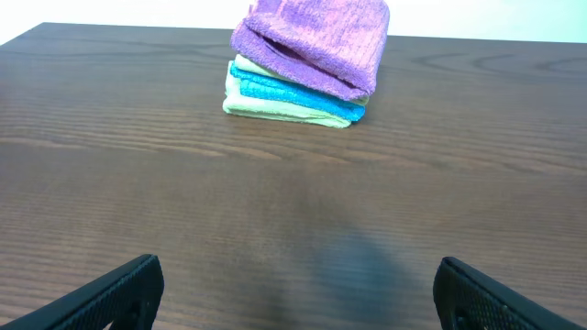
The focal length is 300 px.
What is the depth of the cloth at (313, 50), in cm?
31.0
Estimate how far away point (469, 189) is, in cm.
29.6
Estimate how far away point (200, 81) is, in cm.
43.5
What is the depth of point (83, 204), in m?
0.278
